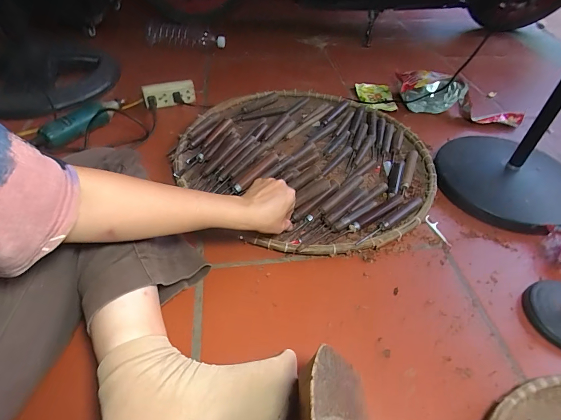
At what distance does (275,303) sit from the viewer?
485 mm

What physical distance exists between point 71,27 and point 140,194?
1114 mm

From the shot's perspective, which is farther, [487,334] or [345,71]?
[345,71]

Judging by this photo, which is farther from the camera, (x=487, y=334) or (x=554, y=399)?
(x=487, y=334)

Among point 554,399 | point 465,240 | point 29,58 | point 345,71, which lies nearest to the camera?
point 554,399

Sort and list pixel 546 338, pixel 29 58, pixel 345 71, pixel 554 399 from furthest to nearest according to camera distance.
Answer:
pixel 345 71 > pixel 29 58 > pixel 546 338 > pixel 554 399

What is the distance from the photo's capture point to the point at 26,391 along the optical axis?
1.223ft

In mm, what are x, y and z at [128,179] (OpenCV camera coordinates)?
(-175, -36, 379)

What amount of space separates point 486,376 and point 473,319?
81mm

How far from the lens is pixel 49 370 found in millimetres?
393

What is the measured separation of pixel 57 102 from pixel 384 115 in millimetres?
828

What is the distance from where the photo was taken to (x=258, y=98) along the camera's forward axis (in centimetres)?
88.1

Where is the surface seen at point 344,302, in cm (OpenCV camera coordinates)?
(9.4, 13.7, 48.5)

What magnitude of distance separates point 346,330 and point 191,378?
0.22m

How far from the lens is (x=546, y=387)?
394 millimetres

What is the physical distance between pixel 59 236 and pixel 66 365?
19.6 centimetres

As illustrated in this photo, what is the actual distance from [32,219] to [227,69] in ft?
3.13

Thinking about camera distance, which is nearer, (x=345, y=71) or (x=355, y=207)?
(x=355, y=207)

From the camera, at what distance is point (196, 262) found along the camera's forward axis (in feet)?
1.62

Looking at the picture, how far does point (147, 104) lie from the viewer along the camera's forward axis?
849mm

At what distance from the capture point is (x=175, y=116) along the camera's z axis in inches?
34.94

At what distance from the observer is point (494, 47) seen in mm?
1257

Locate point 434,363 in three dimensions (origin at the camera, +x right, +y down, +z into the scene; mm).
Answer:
(202, 200, 430)
